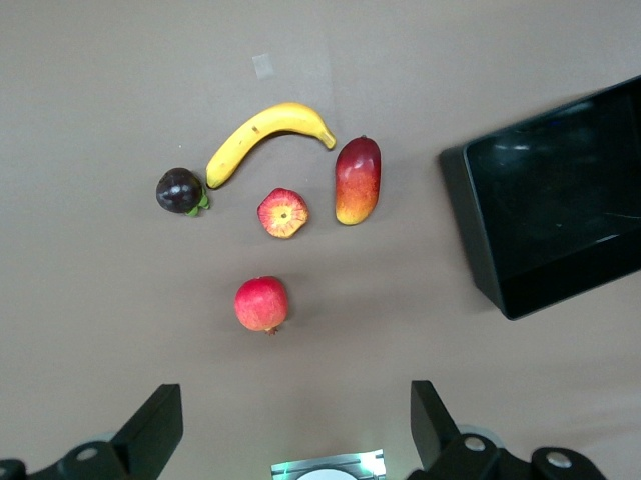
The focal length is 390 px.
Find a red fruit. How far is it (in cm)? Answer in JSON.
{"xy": [261, 302], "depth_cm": 54.3}
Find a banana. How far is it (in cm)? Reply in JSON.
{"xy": [294, 117], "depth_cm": 51.6}
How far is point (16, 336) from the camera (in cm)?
60.6
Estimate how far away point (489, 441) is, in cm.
10.5
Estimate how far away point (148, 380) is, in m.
0.630
